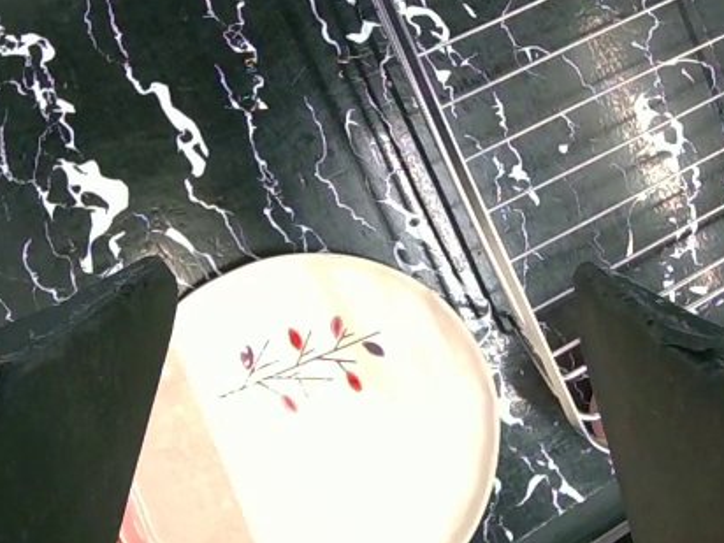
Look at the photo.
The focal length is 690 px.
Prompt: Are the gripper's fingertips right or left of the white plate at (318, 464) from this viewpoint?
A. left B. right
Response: B

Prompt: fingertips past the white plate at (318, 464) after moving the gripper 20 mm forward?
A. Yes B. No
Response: B

